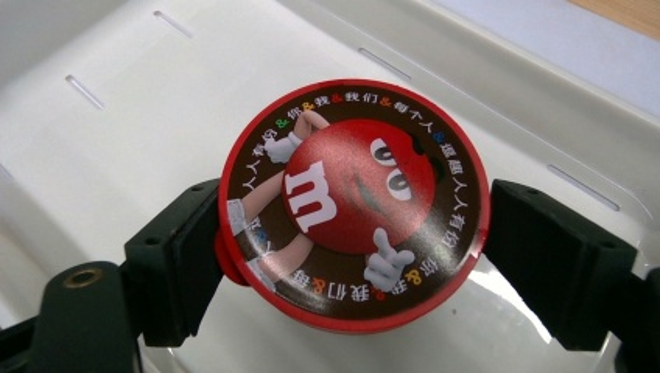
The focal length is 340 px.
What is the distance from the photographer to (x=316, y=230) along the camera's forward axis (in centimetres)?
8.2

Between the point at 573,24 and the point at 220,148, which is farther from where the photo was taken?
the point at 573,24

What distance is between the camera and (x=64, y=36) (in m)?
0.190

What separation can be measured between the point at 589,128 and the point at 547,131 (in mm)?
17

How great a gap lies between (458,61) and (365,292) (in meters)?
0.133

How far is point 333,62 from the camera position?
0.186 metres

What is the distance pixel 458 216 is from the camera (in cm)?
8.3

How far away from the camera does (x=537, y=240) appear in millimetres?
78

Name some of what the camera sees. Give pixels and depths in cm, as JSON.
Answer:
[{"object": "round red candy tin", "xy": [354, 205], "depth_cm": 8.5}]

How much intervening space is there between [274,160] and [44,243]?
134 millimetres

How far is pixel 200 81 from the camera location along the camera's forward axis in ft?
0.599

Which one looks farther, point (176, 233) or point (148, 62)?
point (148, 62)

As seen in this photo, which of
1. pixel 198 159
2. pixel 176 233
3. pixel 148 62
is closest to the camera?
pixel 176 233

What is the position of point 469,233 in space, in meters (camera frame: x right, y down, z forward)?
(0.034, 0.011, 0.082)

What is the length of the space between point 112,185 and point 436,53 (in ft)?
0.560

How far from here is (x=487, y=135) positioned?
0.167 meters

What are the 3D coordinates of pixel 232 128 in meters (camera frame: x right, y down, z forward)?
(-0.049, -0.030, 0.171)

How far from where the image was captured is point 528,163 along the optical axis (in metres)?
0.161
